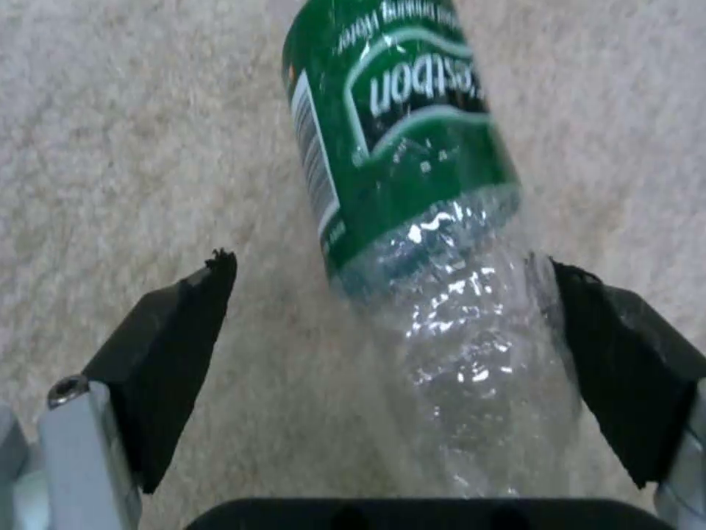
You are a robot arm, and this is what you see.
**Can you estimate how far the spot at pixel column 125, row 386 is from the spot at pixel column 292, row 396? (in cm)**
The distance is about 6.4 cm.

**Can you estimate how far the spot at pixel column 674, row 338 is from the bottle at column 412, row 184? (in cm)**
The distance is about 6.5 cm.

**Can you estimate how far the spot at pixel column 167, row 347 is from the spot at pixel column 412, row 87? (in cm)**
The distance is about 7.2 cm.

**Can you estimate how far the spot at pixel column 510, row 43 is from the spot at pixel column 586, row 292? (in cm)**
The distance is about 9.8 cm.

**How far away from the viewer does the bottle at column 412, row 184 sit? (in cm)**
8.5 cm from the camera.

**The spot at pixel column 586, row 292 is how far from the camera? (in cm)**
Roughly 9.9 cm from the viewpoint.

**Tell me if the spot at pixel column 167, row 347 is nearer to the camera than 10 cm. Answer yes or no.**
Yes.

